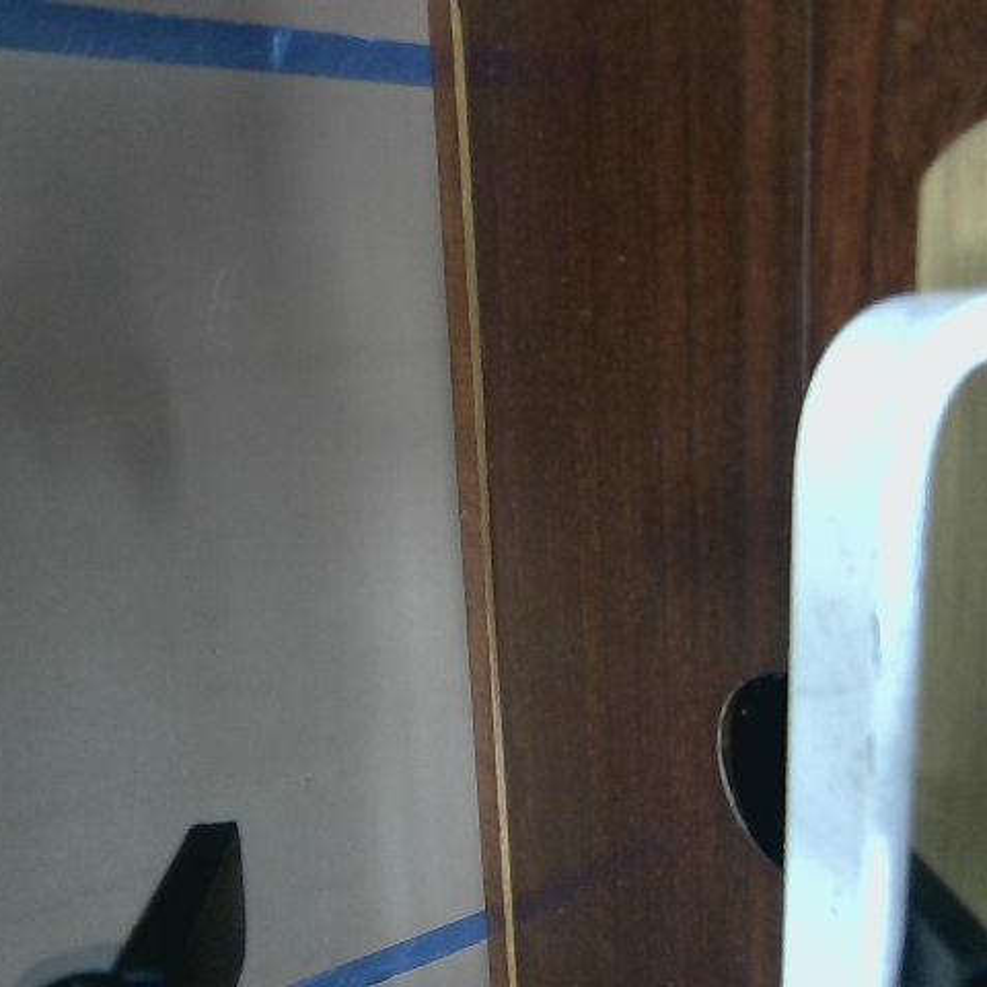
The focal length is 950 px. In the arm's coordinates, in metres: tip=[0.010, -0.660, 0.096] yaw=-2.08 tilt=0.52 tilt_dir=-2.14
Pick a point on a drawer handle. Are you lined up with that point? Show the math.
Drawer handle: at (848, 615)
Where the gripper would land: (311, 674)
Offset right in the image: about 0.008 m
Offset up in the image: about 0.050 m
Image right, in the arm's axes = (cos(yaw), sin(yaw)) = (cos(-2.08), sin(-2.08)) = (-0.487, -0.873)
Image up, in the arm's axes = (-sin(yaw), cos(yaw)) = (0.873, -0.487)
Move = offset right * image right + offset up * image up = 0.008 * (-0.487, -0.873) + 0.050 * (0.873, -0.487) = (0.040, -0.031) m
Goal = tip + move = (0.010, -0.660) + (0.040, -0.031) = (0.050, -0.691) m
Length of the move = sqrt(0.040^2 + (-0.031)^2) = 0.051 m
Lined up (within 0.02 m)? 0.051 >= 0.02, so no
